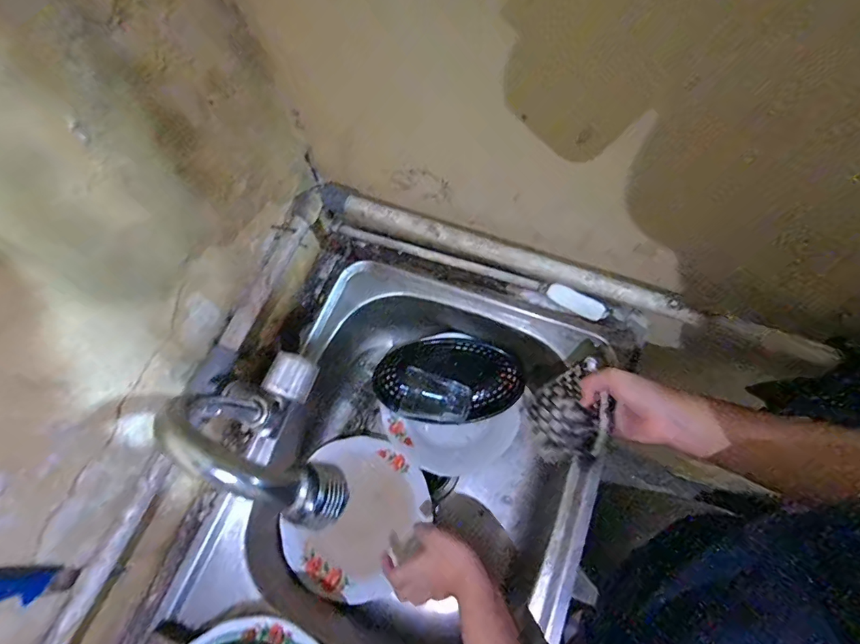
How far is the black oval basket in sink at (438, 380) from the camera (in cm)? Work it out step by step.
Endpoints: (371, 380), (525, 380)
Actual size ≈ 23.1 cm
Size in pixels = 525 − 371 = 154 px
Focal length ≈ 440 px
Distance = focal length × actual size / size in pixels = 440 × 23.1 / 154 = 66.0 cm
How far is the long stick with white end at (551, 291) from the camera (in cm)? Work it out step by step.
Endpoints: (339, 222), (609, 313)
Actual size ≈ 40.2 cm
Size in pixels = √((609 − 339)² + (313 − 222)²) = 285 px
Distance = focal length × actual size / size in pixels = 440 × 40.2 / 285 = 62.1 cm
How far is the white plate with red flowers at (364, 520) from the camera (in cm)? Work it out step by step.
Endpoints: (387, 440), (318, 595)
Actual size ≈ 24.3 cm
Size in pixels = √((387 − 318)² + (595 − 440)²) = 170 px
Distance = focal length × actual size / size in pixels = 440 × 24.3 / 170 = 62.9 cm
